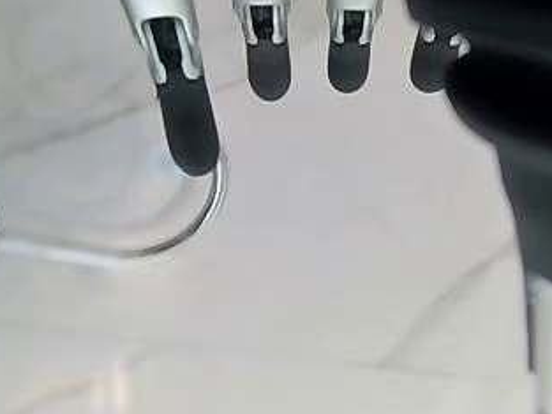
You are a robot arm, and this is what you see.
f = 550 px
Are the camera and the point at (221, 229) separated by more than 200 centimeters?
Options: Yes | No
=> No
Are the camera and the point at (244, 256) separated by more than 140 centimeters?
Options: Yes | No
=> No
Are the camera and the point at (436, 386) separated by more than 48 centimeters?
Options: No | Yes
=> Yes
Are the camera and the point at (106, 296) separated by more than 180 centimeters?
Options: Yes | No
=> No
Are the camera and the point at (276, 208) separated by more than 200 centimeters?
Options: Yes | No
=> No
Are the camera and the point at (380, 365) separated by more than 45 centimeters?
Options: No | Yes
=> Yes
In this photo, does the point at (279, 383) lie less than 100 centimeters from the point the shot was taken from?
Options: Yes | No
=> Yes
